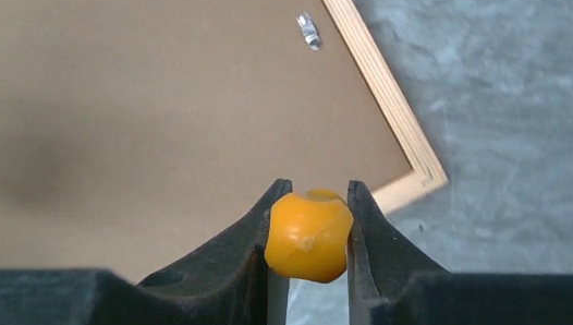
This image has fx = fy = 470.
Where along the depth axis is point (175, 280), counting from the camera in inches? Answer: 2.9 inches
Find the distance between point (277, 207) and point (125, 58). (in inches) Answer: 9.5 inches
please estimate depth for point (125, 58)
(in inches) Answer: 12.1 inches
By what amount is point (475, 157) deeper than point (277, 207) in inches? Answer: 6.8 inches
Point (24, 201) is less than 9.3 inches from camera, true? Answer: No
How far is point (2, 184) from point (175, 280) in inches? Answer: 12.0 inches
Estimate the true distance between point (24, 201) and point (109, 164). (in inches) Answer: 2.5 inches
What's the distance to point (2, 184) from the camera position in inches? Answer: 13.0 inches
